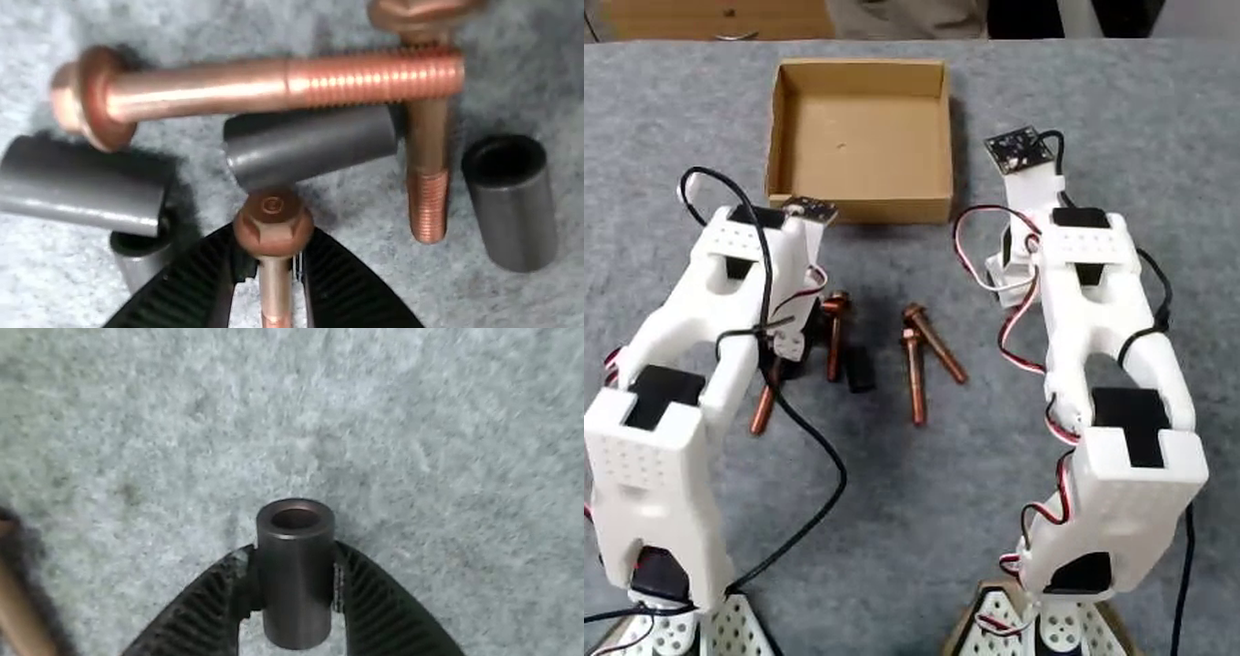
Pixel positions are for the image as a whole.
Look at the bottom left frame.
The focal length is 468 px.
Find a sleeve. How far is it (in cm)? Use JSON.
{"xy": [297, 547], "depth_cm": 11.2}
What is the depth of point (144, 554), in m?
0.133
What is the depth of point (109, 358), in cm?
12.1
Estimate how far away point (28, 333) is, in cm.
11.8
